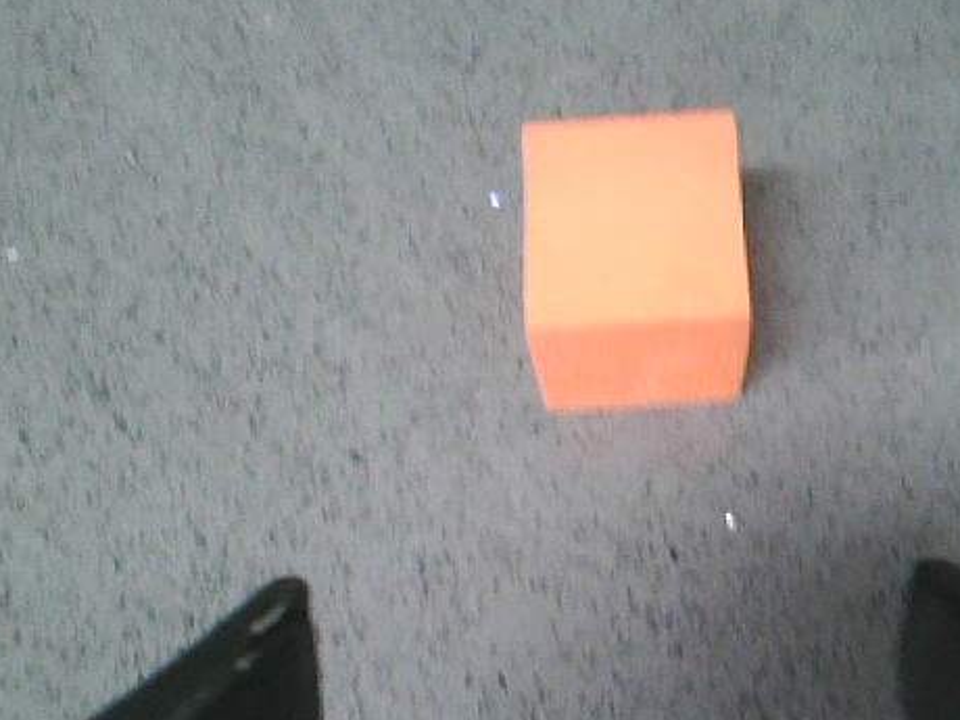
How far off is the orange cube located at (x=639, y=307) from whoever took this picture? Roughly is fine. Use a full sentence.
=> The distance from the camera to the orange cube located at (x=639, y=307) is 27 centimeters.
